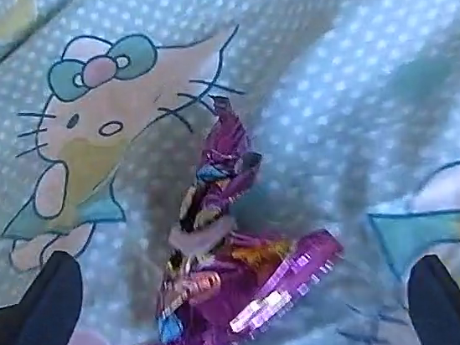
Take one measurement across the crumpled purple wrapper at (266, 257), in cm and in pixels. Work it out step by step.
Real span: about 4.5 cm
Opposite edges: (173, 228), (323, 276)
Span in pixels = sqrt((323 - 173)^2 + (276 - 228)^2) = 157 px
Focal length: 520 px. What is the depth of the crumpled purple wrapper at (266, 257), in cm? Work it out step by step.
Depth = focal length * real span / span in pixels = 520 * 4.5 / 157 = 14.9 cm
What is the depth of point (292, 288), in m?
0.139
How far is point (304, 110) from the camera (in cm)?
17.6
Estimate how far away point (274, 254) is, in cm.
14.1
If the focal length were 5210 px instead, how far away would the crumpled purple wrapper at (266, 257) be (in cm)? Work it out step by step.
Depth = focal length * real span / span in pixels = 5210 * 4.5 / 157 = 149.3 cm
